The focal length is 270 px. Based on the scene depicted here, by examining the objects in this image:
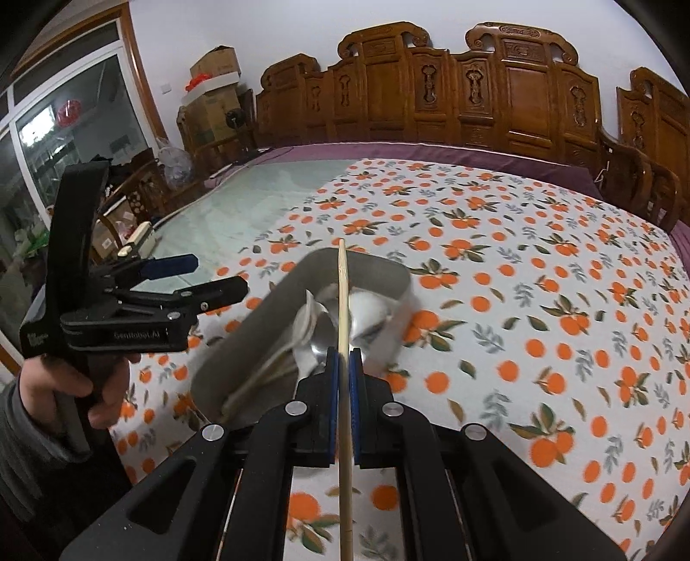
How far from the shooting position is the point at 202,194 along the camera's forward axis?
1.620 metres

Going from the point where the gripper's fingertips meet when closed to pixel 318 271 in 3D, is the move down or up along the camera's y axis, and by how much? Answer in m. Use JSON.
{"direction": "up", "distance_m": 0.059}

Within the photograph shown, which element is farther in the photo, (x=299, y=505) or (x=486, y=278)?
(x=486, y=278)

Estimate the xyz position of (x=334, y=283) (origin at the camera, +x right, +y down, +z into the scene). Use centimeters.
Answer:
(-1.1, -0.9, 31.7)

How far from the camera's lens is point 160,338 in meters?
0.111

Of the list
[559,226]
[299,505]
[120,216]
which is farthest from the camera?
[120,216]

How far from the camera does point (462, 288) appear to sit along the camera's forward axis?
0.274 meters

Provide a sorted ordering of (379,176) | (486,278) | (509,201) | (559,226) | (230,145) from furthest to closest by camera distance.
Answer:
(230,145), (379,176), (509,201), (559,226), (486,278)

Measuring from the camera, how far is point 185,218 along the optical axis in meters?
0.685

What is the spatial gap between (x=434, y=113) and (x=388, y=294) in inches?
45.01

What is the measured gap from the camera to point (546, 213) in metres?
0.343

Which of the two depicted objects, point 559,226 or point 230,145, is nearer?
point 559,226

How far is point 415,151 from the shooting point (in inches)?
38.18

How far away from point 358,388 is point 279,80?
6.449ft

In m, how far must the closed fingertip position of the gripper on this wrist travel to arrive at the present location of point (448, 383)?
0.124

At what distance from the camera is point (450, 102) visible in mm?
901

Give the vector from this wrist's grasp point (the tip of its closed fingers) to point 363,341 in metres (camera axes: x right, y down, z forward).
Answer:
(0.017, 0.009, 0.109)

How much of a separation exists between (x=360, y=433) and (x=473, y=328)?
204mm

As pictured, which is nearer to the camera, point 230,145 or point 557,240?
point 557,240

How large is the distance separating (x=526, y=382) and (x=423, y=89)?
1289mm

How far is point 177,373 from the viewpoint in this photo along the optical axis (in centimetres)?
27.0

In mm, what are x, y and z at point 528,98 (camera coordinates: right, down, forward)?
(768, -801, 676)

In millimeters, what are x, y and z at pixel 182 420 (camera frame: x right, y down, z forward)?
(-172, 138, 221)

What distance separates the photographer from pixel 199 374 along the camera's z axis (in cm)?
19.8

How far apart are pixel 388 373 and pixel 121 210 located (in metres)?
1.723

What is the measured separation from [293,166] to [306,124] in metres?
0.919

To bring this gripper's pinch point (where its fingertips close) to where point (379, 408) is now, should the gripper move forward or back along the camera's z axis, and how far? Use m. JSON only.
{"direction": "back", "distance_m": 0.049}
